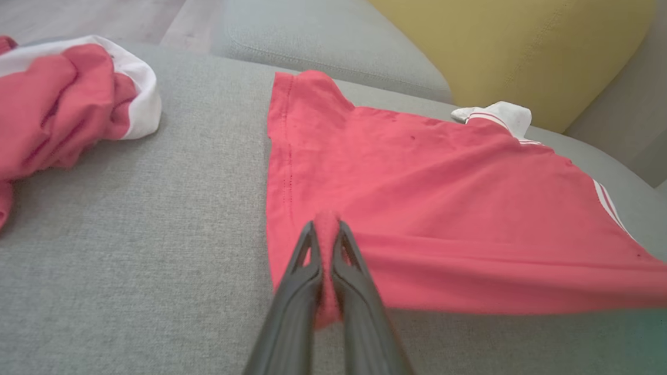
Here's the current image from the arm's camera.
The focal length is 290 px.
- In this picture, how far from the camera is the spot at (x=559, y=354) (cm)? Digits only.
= 20.1
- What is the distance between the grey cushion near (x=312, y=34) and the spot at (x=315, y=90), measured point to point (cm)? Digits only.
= 40.2
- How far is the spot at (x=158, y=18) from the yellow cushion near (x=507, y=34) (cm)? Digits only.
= 151.9
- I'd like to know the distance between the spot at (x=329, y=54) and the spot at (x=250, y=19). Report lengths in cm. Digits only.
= 18.3
